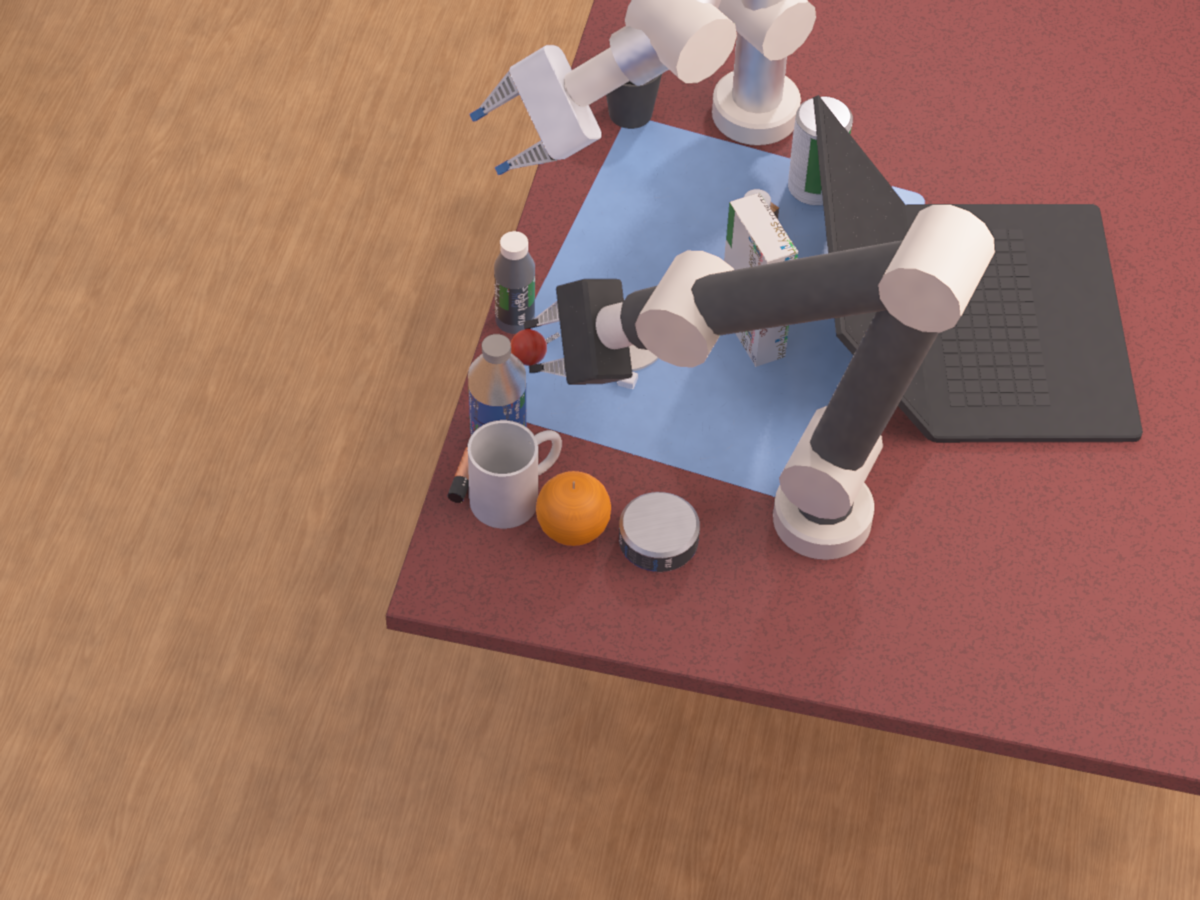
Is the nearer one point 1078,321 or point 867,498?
point 867,498

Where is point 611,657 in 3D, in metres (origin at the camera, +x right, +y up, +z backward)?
(0.012, -0.214, -2.513)

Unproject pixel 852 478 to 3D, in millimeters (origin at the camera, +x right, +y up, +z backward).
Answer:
(258, -29, -2497)

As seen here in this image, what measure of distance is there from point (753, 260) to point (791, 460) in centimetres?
25.6

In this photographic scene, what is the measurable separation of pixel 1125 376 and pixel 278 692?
1.178 metres

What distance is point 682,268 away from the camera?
2.439m

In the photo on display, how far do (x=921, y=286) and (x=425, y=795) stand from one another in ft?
3.894

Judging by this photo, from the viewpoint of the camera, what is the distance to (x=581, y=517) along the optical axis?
8.345 ft

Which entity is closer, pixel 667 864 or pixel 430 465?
pixel 667 864

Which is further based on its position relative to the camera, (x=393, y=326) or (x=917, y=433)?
(x=393, y=326)

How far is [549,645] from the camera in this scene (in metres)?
2.520

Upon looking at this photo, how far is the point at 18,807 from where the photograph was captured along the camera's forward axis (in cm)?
308.3

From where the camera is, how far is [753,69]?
9.469 ft

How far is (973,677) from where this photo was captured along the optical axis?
250.6 centimetres

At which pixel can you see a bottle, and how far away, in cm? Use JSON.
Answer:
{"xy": [496, 385], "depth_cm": 257.0}

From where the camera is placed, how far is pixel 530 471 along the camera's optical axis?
255.2 centimetres

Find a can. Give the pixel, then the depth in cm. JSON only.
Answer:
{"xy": [659, 532], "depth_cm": 256.6}

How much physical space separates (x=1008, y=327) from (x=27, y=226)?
5.304 ft

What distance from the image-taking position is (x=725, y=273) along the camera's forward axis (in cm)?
240.3
